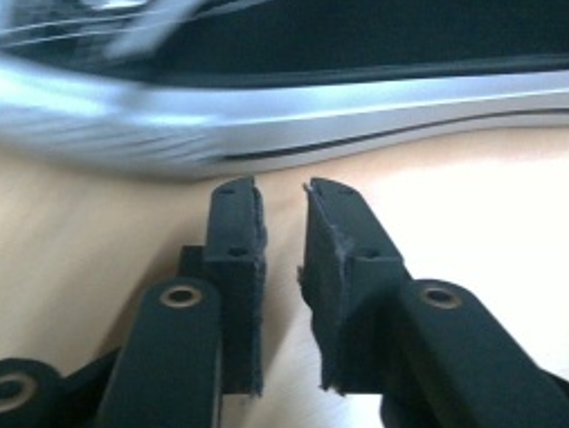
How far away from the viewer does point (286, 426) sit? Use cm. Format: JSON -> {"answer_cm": 11.5}
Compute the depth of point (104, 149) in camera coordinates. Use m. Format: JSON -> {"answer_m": 0.114}
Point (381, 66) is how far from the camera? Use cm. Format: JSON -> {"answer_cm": 12.5}
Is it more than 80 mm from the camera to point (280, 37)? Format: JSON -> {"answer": true}
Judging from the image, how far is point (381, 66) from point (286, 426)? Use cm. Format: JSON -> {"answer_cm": 9.1}
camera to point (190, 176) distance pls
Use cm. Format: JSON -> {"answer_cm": 13.1}
